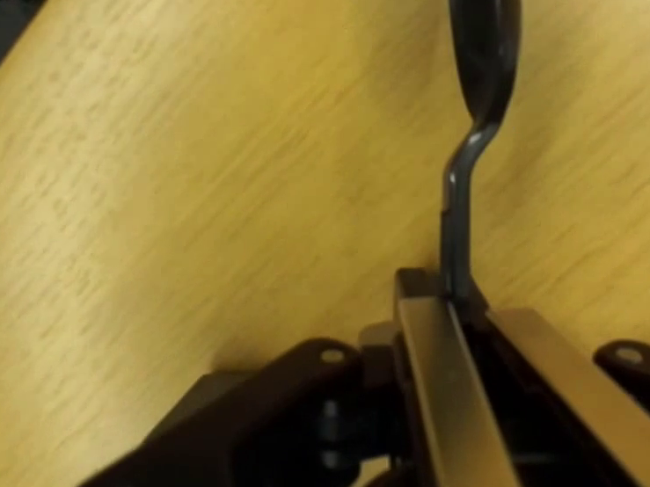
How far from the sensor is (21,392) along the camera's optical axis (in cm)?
21.0

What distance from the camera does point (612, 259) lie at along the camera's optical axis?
0.581 feet

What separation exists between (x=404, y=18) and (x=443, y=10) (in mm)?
11

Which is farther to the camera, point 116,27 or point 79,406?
point 79,406

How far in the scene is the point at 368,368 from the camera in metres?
0.124

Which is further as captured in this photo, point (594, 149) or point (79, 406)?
point (79, 406)

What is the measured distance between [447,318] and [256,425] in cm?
5.3

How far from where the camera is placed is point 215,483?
85 mm

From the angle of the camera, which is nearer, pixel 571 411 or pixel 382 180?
pixel 571 411

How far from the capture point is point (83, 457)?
0.694ft

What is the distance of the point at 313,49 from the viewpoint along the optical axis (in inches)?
6.97

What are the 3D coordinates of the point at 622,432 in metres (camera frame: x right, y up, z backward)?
(0.042, -0.027, -0.092)

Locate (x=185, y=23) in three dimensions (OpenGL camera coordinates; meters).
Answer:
(-0.040, 0.063, -0.180)

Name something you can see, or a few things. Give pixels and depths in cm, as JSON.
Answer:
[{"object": "spoon", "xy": [485, 17], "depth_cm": 13.0}, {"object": "light wooden table", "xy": [210, 192], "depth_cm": 18.9}]

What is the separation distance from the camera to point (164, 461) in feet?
0.289

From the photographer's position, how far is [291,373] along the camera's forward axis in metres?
0.111

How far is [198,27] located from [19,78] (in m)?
0.057

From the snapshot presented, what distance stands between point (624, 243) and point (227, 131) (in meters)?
0.114
